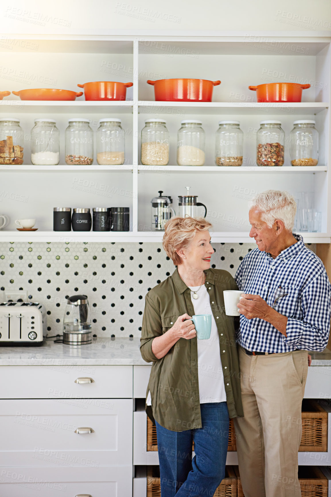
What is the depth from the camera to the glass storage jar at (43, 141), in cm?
233.4
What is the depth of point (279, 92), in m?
2.293
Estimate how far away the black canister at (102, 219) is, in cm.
234.2
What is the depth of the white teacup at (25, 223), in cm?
237.5
